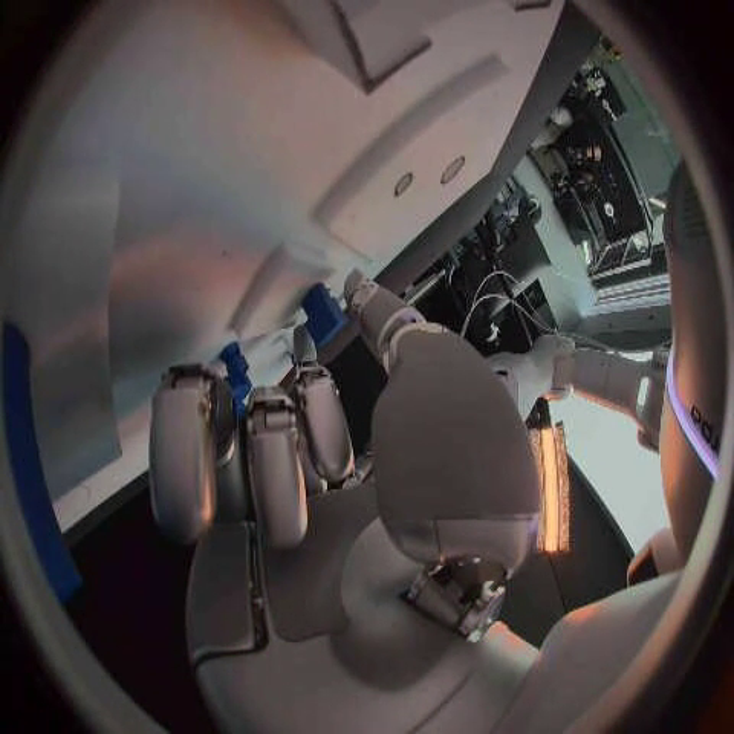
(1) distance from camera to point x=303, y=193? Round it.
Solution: Roughly 7 centimeters from the viewpoint.
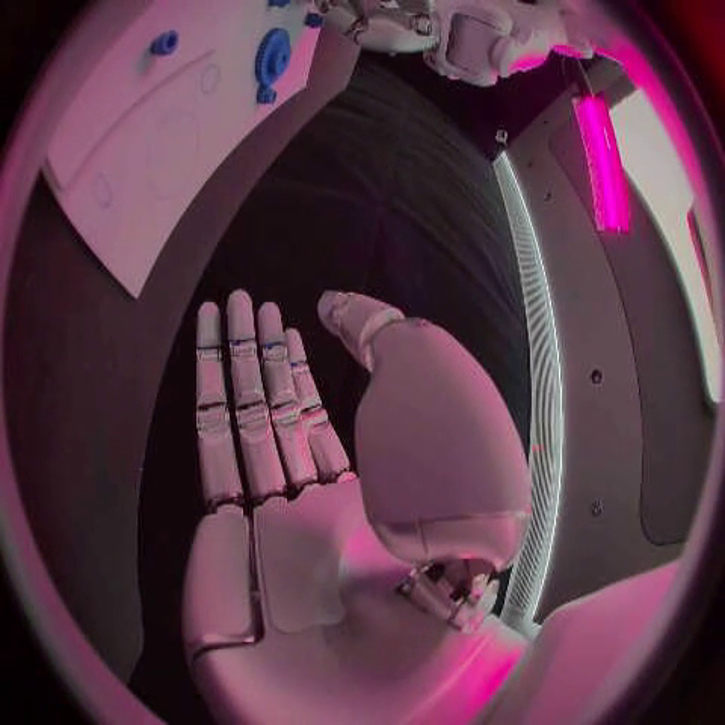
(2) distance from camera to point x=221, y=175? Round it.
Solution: Roughly 18 centimeters from the viewpoint.
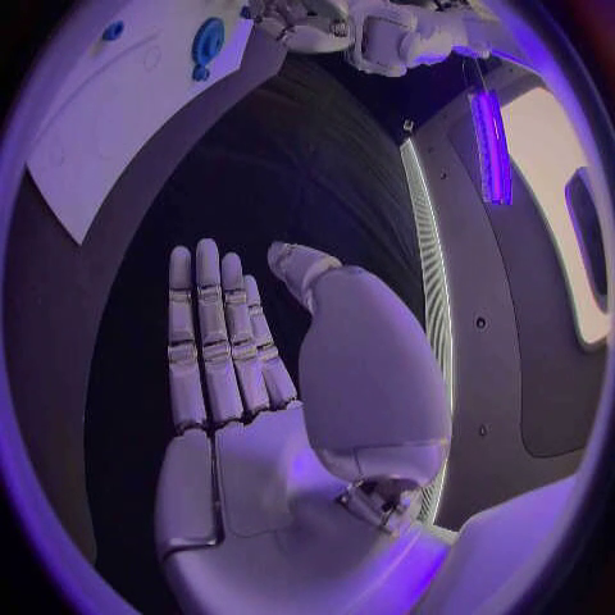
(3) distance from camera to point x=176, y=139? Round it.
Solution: Roughly 19 centimeters from the viewpoint.
